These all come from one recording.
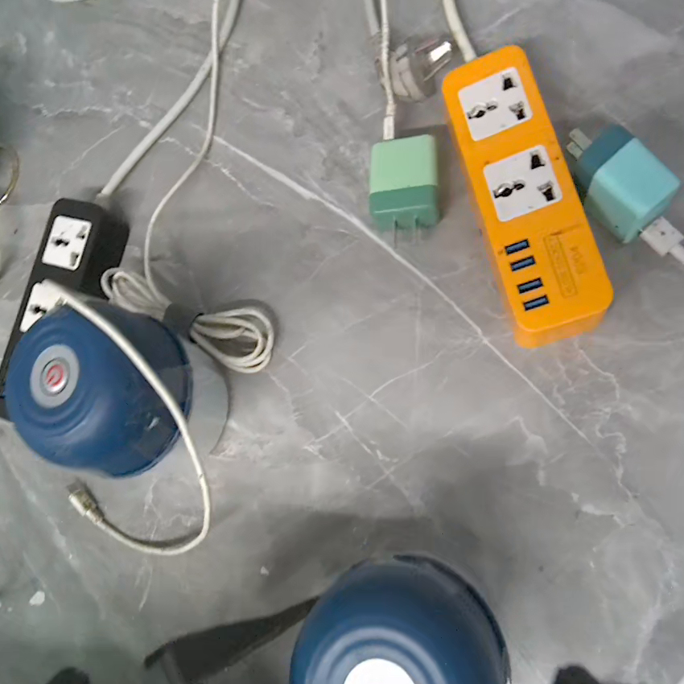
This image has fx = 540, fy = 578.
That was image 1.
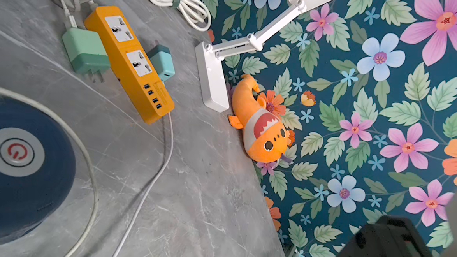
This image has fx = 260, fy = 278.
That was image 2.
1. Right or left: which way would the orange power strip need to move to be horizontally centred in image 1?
left
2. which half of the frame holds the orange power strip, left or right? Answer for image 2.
left
